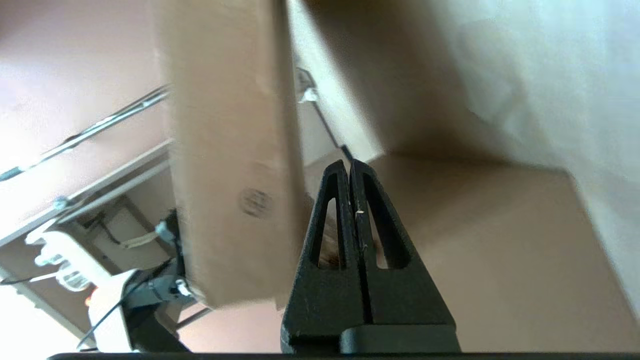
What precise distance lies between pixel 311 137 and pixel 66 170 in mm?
815

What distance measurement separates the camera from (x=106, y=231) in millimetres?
932

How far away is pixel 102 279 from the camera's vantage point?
80.4 centimetres

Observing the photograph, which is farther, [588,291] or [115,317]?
[115,317]

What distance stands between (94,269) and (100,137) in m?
0.448

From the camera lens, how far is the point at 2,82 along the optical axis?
0.945 m

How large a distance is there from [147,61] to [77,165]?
1.346 feet

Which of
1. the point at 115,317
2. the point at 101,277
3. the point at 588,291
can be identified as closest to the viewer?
the point at 588,291

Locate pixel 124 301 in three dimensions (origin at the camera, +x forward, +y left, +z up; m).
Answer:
(0.549, 0.340, -0.209)

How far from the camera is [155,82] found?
1.006 meters

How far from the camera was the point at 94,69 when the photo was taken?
96.9 cm

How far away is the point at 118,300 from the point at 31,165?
678 millimetres

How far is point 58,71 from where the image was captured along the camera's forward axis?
95.8 centimetres

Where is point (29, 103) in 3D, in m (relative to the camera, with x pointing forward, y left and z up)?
(0.966, 0.889, 0.234)

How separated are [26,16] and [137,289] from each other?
92.4 cm

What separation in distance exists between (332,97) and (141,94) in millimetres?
667

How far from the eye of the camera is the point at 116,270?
85.4cm

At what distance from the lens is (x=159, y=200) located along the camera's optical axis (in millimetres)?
1139

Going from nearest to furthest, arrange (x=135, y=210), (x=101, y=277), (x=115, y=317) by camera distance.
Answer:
(x=115, y=317) < (x=101, y=277) < (x=135, y=210)

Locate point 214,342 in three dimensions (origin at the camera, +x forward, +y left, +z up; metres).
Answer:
(1.298, 0.437, -0.658)

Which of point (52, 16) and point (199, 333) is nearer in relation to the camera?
point (52, 16)

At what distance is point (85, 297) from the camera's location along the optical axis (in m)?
1.055
